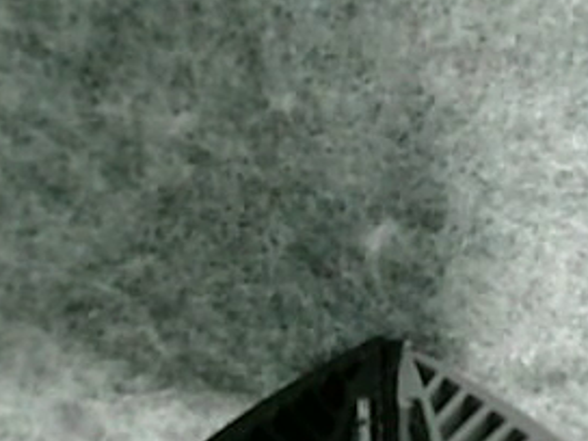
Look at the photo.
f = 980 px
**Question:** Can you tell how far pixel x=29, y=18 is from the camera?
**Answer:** 12.0 centimetres

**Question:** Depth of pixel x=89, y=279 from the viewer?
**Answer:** 12.8 centimetres

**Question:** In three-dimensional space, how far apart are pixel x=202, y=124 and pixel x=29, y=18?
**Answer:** 2.3 centimetres

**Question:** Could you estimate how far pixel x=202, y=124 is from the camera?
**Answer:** 12.0 centimetres

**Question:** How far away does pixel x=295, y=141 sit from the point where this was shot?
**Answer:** 12.0 centimetres

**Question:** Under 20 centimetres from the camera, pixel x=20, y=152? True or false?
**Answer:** true

